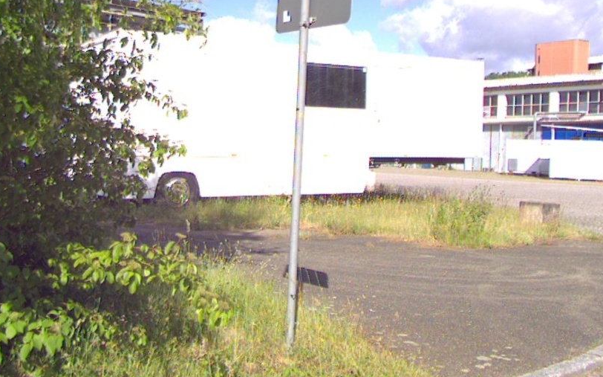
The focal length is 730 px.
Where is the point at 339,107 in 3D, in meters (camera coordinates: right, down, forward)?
(0.82, -1.84, 17.47)

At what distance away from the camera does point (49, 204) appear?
15.0 feet

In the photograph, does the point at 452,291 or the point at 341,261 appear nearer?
the point at 452,291

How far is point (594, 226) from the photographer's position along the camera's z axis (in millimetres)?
16000

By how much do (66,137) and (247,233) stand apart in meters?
7.40

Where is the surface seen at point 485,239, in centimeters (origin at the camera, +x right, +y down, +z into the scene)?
(288, 78, 1237)

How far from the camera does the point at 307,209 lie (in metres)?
14.9

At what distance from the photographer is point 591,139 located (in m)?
52.8

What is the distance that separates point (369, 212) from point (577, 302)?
22.9ft

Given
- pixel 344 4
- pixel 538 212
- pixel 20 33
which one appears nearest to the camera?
pixel 20 33

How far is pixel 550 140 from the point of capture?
55180 millimetres

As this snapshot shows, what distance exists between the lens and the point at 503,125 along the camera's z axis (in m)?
67.5

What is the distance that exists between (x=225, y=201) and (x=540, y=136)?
4943 cm

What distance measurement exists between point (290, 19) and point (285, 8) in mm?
190

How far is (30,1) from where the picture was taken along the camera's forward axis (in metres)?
3.33

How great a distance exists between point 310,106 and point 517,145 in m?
46.8

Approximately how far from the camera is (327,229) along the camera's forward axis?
42.0ft

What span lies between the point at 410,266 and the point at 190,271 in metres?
3.74

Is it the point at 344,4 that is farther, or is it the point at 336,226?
the point at 336,226

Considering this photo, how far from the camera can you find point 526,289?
815 cm

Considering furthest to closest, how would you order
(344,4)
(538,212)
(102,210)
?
(538,212) > (102,210) > (344,4)

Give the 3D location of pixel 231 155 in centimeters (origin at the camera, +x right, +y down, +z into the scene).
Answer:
(-156, -71, 1581)
